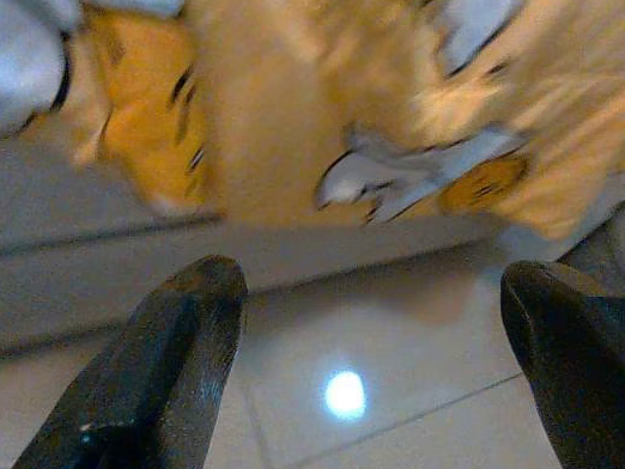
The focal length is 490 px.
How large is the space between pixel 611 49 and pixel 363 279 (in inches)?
19.77

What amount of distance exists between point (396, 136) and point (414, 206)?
200mm

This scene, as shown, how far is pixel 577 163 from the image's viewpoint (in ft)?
2.010

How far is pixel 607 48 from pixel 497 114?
0.153 metres

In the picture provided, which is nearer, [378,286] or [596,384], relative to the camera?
[596,384]

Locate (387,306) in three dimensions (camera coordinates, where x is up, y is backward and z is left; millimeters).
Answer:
(-125, -834, -130)

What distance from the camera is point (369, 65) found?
1.213 feet

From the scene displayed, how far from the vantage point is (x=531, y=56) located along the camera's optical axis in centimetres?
43.0

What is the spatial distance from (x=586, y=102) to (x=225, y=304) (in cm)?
59.5

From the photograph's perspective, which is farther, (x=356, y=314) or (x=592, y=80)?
(x=356, y=314)

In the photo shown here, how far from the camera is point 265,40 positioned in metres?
0.322

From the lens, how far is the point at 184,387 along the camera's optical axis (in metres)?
0.069

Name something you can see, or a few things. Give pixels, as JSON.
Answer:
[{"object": "tiled floor", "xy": [350, 426]}]

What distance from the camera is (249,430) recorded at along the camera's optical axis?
26.90 inches

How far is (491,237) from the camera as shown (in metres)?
0.924

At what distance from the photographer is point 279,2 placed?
1.024 feet

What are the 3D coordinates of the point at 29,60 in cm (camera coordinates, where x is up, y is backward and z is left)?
(9.6, -27.4, 15.6)

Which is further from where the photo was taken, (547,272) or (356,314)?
(356,314)
